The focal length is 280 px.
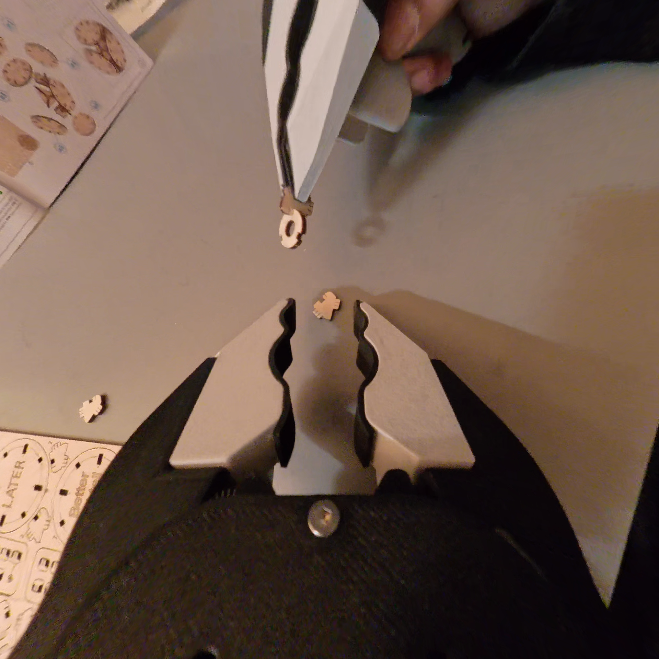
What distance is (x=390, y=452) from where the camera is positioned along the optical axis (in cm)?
6.8

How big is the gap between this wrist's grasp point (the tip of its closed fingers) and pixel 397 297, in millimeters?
40

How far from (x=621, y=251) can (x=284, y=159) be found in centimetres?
17.1

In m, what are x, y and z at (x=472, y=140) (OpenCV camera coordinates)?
(0.091, -0.121, 0.176)

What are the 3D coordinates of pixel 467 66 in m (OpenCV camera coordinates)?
(0.091, -0.173, 0.181)

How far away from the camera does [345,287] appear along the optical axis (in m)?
0.167

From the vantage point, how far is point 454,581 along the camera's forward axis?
0.140ft

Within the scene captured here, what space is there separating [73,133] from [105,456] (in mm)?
284

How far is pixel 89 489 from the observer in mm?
163

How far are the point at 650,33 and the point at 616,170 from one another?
7.7cm

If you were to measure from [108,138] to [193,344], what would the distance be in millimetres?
242

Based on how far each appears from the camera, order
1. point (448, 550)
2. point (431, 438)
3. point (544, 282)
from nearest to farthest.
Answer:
point (448, 550), point (431, 438), point (544, 282)

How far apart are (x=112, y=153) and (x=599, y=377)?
0.394 meters

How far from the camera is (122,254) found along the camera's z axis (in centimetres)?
21.6

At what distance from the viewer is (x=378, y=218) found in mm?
176

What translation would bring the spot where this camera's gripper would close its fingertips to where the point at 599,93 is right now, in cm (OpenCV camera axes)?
(16.2, -12.7, 1.3)

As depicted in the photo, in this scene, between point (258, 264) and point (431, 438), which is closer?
point (431, 438)

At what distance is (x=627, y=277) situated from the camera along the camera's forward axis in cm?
13.5

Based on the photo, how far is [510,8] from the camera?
14.7 centimetres

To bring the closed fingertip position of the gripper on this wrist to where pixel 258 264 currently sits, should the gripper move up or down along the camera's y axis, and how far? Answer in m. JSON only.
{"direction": "up", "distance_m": 0.029}

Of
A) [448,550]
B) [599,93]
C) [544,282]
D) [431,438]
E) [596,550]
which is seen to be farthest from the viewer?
[599,93]

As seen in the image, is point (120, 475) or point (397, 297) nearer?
point (120, 475)

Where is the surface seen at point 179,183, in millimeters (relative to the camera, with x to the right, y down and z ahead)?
(-122, -118, 224)

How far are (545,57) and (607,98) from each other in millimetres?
44

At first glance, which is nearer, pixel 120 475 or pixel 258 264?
pixel 120 475

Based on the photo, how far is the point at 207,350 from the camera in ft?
0.575

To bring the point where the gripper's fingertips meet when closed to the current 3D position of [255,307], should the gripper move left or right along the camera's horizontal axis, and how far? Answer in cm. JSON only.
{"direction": "left", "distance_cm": 4.7}
